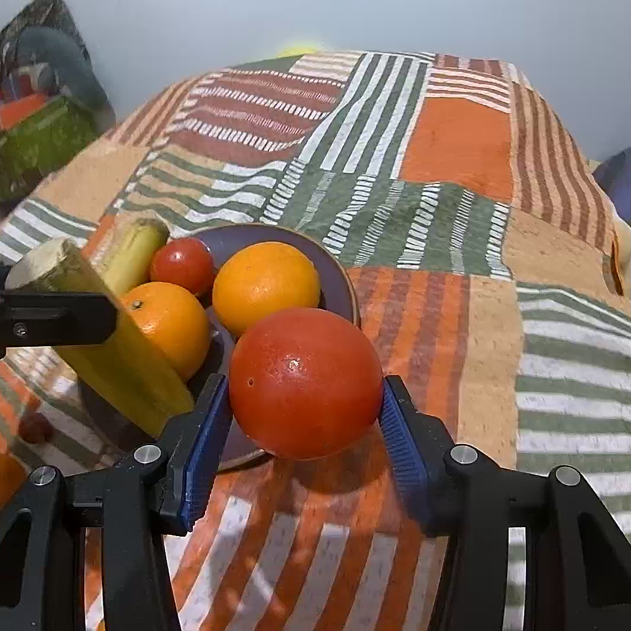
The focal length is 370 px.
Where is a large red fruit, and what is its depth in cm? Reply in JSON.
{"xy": [305, 381], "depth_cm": 9.6}
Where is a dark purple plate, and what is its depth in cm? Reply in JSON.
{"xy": [337, 272], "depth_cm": 23.3}
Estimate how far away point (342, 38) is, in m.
0.948
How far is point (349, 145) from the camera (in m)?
0.359
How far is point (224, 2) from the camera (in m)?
0.902
